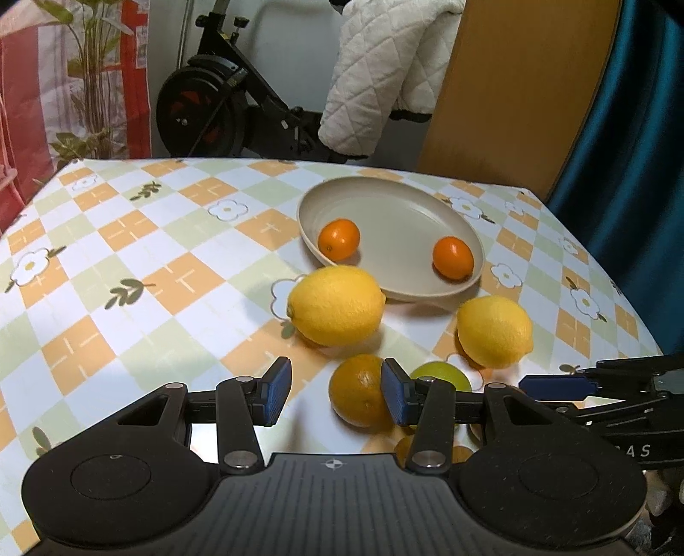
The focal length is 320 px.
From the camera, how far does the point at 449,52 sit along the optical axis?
0.606m

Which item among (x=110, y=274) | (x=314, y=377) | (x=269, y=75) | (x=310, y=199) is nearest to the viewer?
(x=314, y=377)

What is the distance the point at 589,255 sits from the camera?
423 mm

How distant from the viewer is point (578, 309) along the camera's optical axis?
0.315 m

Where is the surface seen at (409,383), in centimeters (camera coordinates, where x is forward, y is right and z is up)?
(11.3, 2.8, -3.5)

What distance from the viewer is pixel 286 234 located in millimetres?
316

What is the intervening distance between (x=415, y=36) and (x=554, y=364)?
0.733m

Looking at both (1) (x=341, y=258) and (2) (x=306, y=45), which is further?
(2) (x=306, y=45)

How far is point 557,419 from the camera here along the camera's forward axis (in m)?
0.063

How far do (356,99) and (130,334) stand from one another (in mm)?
722

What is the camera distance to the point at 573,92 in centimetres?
41.2

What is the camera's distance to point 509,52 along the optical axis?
417 mm

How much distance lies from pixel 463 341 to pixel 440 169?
53.8cm

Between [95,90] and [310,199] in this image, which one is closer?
[310,199]

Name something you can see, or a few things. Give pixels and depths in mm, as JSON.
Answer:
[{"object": "exercise bike", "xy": [213, 102], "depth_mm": 964}, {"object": "wooden board", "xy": [526, 86], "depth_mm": 450}, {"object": "orange", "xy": [357, 391], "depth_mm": 172}, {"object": "beige plate", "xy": [397, 200], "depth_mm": 379}, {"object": "checked flower cloth", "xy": [128, 265], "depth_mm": 249}, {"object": "white quilted coat", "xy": [384, 72], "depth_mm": 624}]

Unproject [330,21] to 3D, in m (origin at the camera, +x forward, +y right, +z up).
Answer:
(0.909, -0.011, 1.032)

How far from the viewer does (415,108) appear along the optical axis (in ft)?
2.353

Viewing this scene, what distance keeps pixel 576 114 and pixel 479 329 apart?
59.7cm
